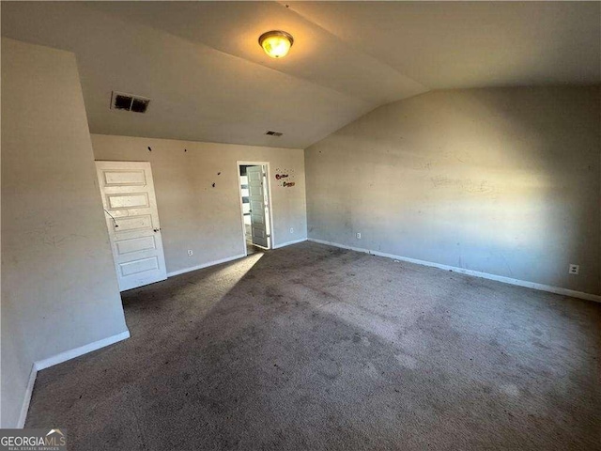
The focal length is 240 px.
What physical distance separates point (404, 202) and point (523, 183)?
1.60m

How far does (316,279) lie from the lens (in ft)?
12.6

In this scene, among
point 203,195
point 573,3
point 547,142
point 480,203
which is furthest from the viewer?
point 203,195

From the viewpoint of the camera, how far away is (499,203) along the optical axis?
3373 mm

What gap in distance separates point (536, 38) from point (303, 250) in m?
4.50

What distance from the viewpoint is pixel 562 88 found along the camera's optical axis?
2773mm

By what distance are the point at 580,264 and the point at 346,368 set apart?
3.24 meters

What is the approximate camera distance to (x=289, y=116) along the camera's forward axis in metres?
4.07

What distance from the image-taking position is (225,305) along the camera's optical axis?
122 inches

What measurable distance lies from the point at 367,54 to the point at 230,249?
3.96 m

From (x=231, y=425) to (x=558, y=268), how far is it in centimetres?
408

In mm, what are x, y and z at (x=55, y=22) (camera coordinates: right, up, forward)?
(-1780, 1479, 1744)

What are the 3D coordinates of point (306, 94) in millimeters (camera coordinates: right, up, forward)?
(89, 1903, 3482)

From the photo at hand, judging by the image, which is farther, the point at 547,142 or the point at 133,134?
the point at 133,134

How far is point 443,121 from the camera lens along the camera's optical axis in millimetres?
3662

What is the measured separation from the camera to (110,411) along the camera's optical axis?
1.68 metres

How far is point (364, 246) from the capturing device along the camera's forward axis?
5.10 metres

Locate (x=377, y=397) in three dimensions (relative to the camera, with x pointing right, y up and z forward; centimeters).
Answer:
(55, -123, 171)

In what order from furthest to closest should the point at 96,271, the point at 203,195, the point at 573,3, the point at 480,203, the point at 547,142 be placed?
the point at 203,195
the point at 480,203
the point at 547,142
the point at 96,271
the point at 573,3

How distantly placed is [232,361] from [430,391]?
159 cm

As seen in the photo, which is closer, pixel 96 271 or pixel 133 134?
pixel 96 271

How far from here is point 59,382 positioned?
6.42 ft

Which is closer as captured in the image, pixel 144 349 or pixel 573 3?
pixel 573 3
